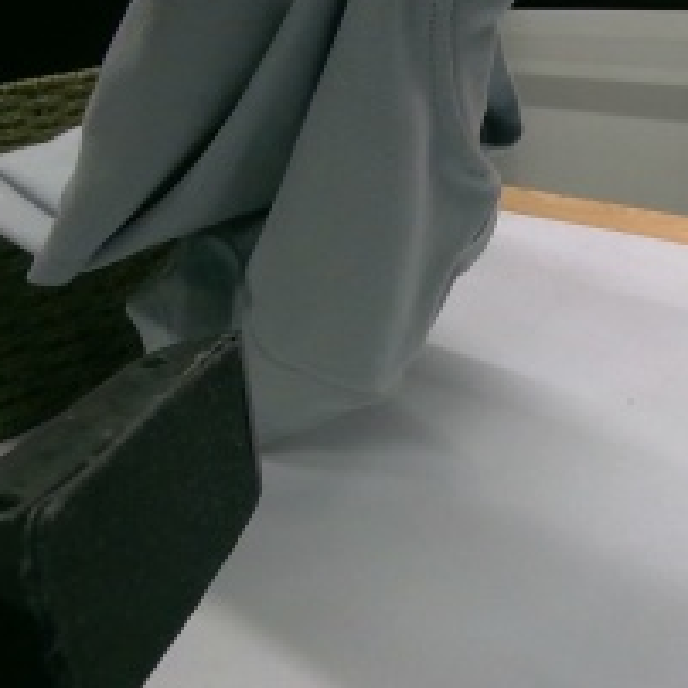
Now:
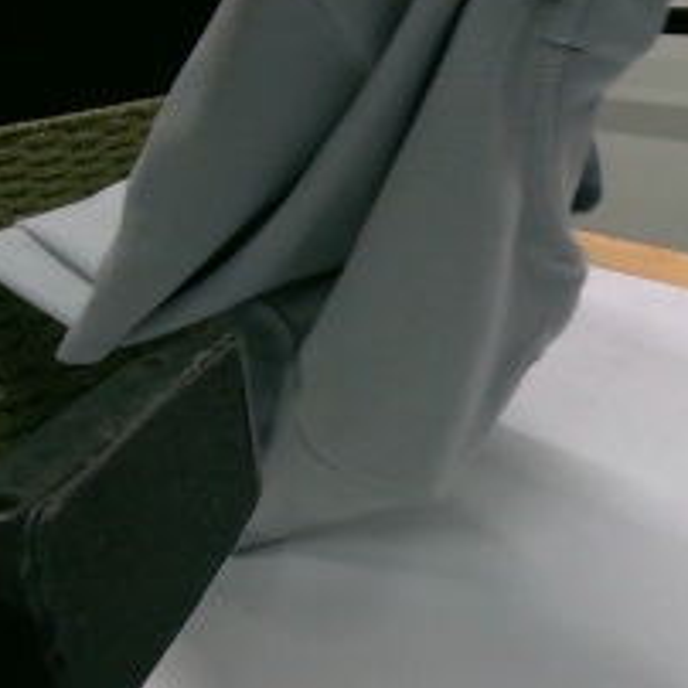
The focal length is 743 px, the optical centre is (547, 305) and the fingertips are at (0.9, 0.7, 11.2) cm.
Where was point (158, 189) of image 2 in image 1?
[111, 117]
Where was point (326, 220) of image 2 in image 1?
[260, 143]
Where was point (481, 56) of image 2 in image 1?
out of view
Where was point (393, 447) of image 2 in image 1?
[333, 340]
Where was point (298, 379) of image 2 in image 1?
[247, 296]
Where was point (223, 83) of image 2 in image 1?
[162, 18]
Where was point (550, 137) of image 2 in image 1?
[450, 62]
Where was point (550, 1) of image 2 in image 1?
out of view
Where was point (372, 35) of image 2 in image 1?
out of view
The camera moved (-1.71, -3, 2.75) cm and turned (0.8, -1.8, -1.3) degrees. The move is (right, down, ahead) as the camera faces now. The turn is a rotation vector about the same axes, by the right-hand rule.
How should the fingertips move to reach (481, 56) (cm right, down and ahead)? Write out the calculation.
Same point in image 1: out of view, so can't triangulate
Depth by eye ≈ 17.3 cm
Right of the camera = (x - centre x) * depth / focal length = (481 - 547) * 17.3 / 743 = -1.5 cm
Down from the camera = (y - centre y) * depth / focal length = (56 - 305) * 17.3 / 743 = -5.8 cm
Offset = (right, down, depth) - fingertips = (-1.5, -5.8, 17.3) - (0.9, 0.7, 11.2) = (-2.4, -6.5, 6.1) cm
Would the fingertips close on that exact spot? no
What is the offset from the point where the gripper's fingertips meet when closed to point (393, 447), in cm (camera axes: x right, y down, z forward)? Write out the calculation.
Same point in image 1: (333, 340)
Lens distortion: small
Without the rotation = (333, 340) rotated by (-0.8, 1.8, 1.3) degrees = (357, 345)
Disparity in y = 345 - 447 = -102 px
Pixels from centre = 345 - 305 = 40 px
Depth = (focal length * move down - pixels from centre * move ahead) / disparity = (743 * (-3) - 40 * 2.75) / (-102) = (-2229 - 110) / (-102) = -2339 / (-102) = 22.9 cm
Right of the camera = (x - centre x) * depth / focal length = (393 - 547) * 22.9 / 743 = -4.7 cm
Down from the camera = (y - centre y) * depth / focal length = (447 - 305) * 22.9 / 743 = 4.4 cm
Offset = (right, down, depth) - fingertips = (-4.7, 4.4, 22.9) - (0.9, 0.7, 11.2) = (-5.6, 3.7, 11.7) cm
Would the fingertips close on that exact spot? no
